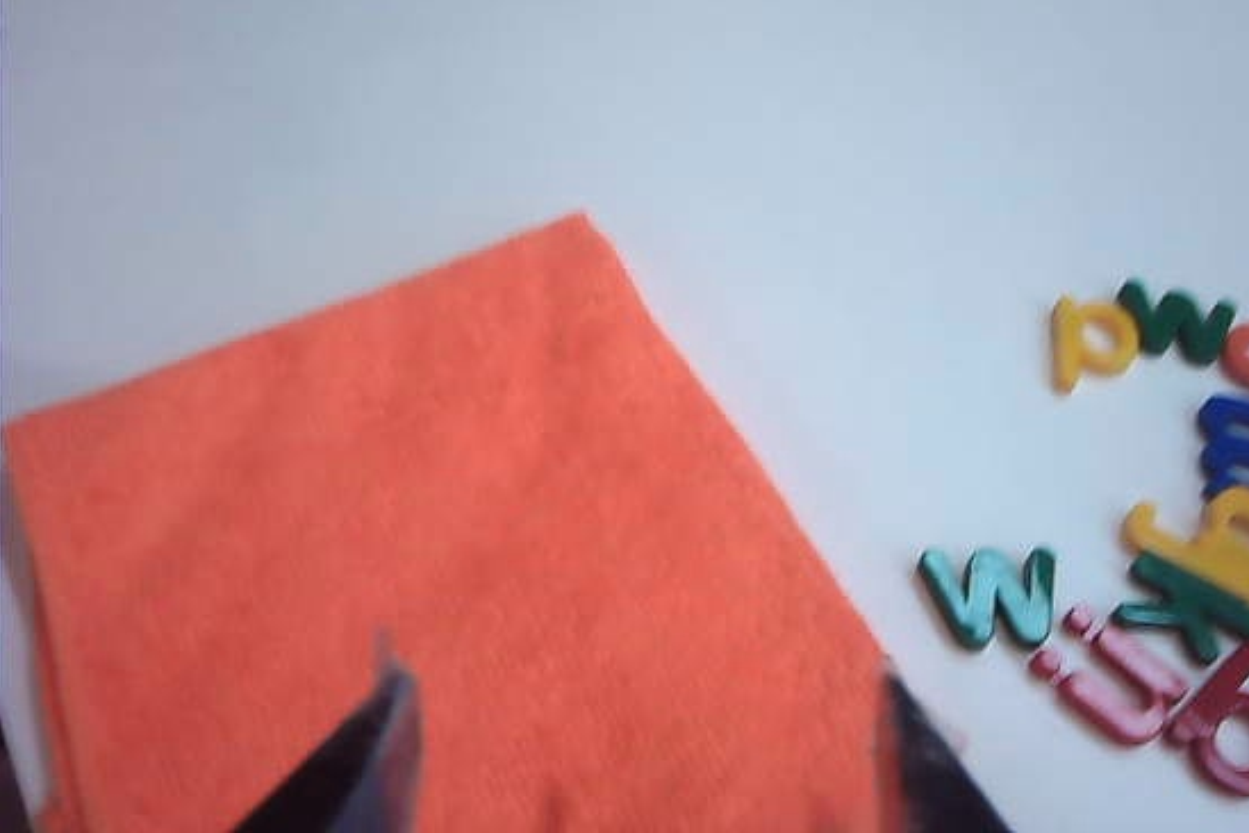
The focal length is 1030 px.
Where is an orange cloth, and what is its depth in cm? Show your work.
Location: (433, 586)
Endpoints: (17, 523), (795, 523)
Span in pixels = 795 - 17 = 778 px
Physical span ~ 17.5 cm
Depth = focal length * physical span / span in pixels = 1030 * 17.5 / 778 = 23.2 cm
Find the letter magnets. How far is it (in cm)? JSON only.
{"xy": [1204, 538], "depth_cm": 25.5}
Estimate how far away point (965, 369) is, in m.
0.293
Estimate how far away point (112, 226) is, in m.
0.312
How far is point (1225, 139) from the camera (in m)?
0.364
